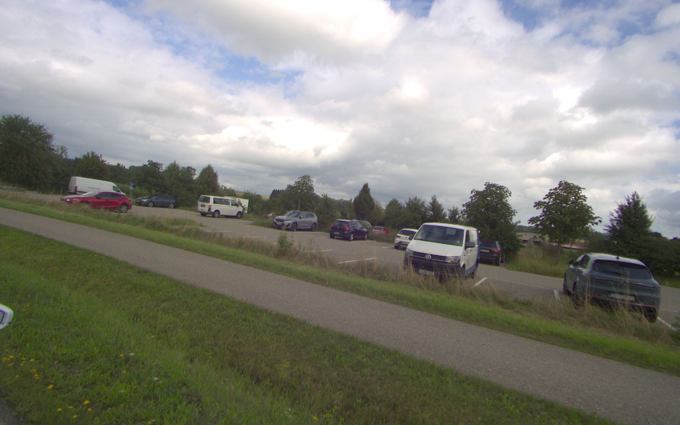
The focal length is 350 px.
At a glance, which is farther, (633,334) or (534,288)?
(534,288)

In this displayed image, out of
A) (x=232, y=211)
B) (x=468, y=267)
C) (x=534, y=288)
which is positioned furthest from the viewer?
(x=232, y=211)

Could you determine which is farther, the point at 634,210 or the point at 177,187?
the point at 177,187

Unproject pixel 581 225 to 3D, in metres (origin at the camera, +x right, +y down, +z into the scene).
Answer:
(14.44, 0.21, 21.03)

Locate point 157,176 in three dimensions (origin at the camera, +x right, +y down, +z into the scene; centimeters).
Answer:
(-2212, -523, 4189)

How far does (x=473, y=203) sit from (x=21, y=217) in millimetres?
26302

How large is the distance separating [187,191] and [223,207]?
11980 millimetres

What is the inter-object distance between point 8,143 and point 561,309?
172 ft

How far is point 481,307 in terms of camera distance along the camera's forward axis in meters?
8.34

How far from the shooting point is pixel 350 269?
11975 mm

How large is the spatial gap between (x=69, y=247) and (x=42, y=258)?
120 cm

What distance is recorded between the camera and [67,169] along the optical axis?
49.9 metres

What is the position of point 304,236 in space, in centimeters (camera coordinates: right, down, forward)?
(-262, 98, 2435)

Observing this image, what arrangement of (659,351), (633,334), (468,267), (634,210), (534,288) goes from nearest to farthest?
(659,351) → (633,334) → (468,267) → (534,288) → (634,210)

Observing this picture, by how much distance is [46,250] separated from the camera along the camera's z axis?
888cm

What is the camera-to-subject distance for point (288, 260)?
42.2 feet

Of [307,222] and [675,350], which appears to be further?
[307,222]

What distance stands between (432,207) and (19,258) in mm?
50310

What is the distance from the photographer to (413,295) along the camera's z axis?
843cm

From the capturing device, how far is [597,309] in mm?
8737

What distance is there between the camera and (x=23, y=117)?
40034mm

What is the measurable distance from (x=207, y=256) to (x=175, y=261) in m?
1.26

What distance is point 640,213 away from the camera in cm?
2745
